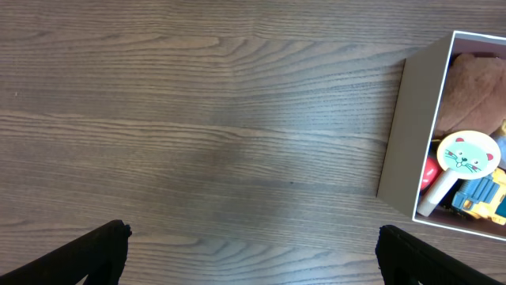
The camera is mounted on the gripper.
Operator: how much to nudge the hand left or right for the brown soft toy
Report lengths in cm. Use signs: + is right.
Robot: 21.9
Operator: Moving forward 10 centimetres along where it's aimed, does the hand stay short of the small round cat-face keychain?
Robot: yes
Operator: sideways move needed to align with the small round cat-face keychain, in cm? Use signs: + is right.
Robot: 21.8
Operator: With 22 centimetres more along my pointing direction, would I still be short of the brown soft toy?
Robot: no
